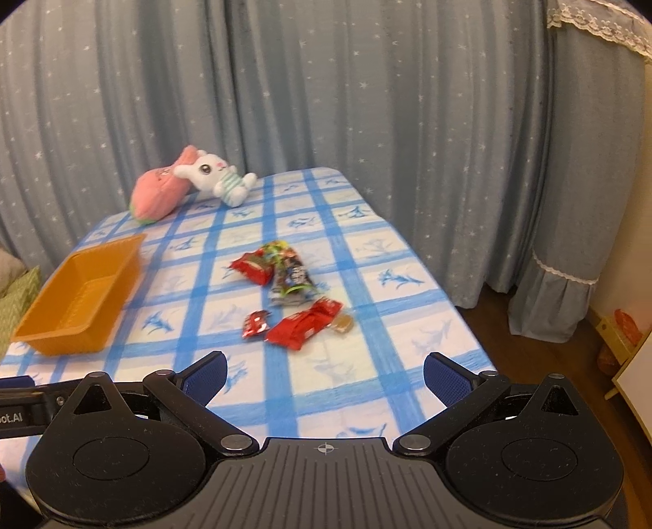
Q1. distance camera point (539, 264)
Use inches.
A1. 41.8

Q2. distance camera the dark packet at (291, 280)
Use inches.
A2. 15.4

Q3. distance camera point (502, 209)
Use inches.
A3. 42.8

